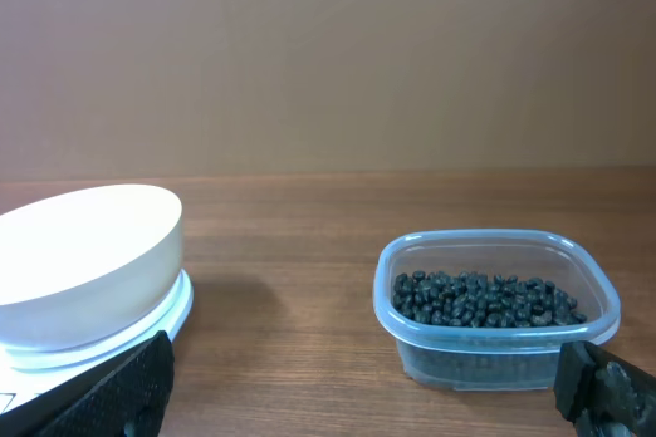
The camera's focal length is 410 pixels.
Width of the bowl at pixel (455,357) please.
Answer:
Around 0.154 meters across.
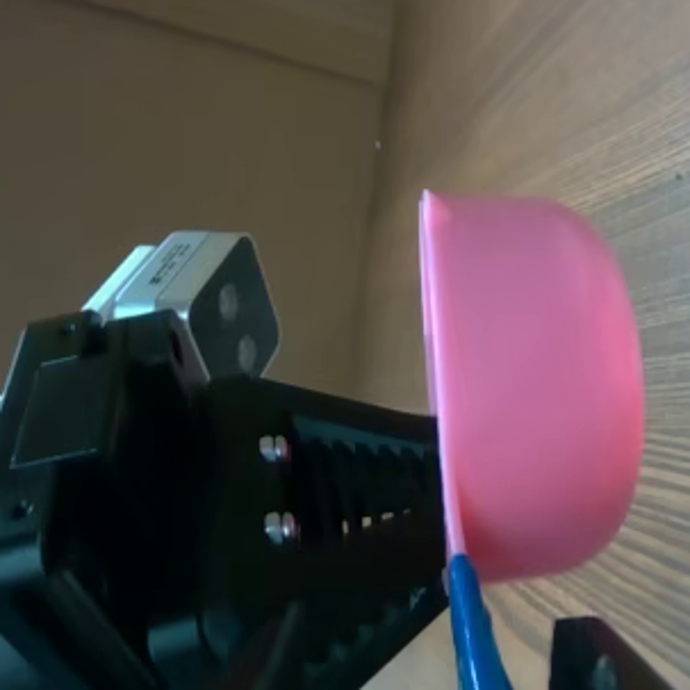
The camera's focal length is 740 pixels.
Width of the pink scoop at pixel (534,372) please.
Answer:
Around 0.031 meters across.
